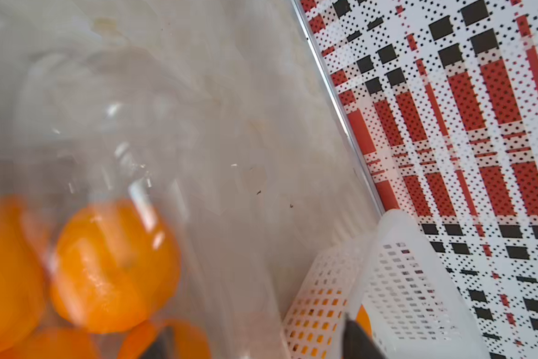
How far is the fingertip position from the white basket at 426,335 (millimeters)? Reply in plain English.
Straight-line range from the fingertips to the white basket at 426,335: 382 mm.
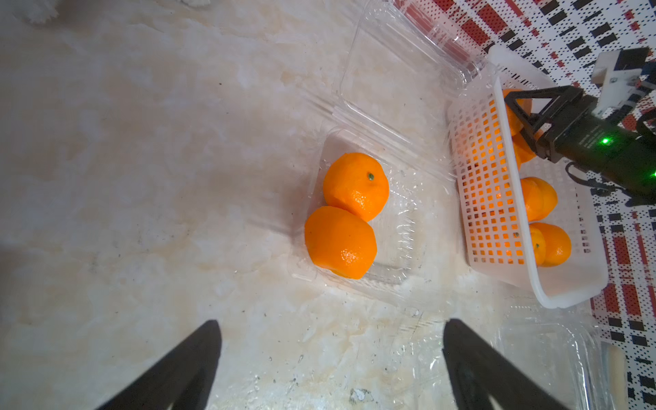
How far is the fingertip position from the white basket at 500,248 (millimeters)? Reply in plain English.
Straight-line range from the fingertips to the white basket at 500,248: 317 mm.
